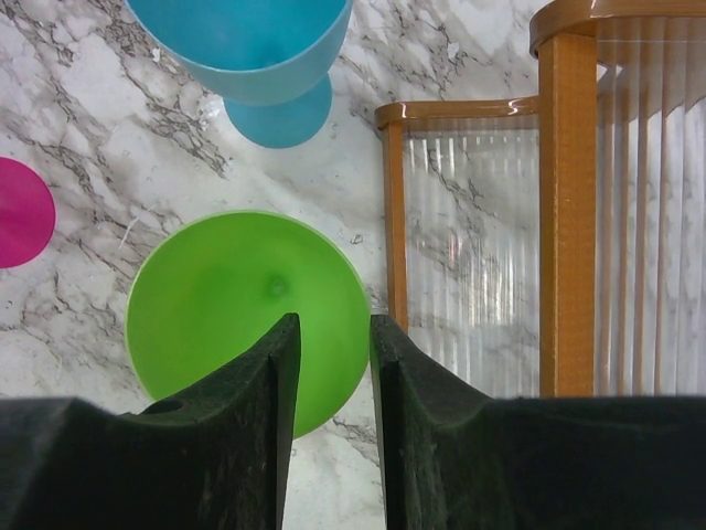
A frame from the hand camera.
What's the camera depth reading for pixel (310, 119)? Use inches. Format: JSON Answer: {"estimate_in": 11.8}
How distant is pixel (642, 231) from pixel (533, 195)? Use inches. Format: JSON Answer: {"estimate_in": 3.7}
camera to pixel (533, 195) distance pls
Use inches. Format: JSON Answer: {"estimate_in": 12.8}
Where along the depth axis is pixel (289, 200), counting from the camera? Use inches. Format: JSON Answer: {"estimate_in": 12.1}
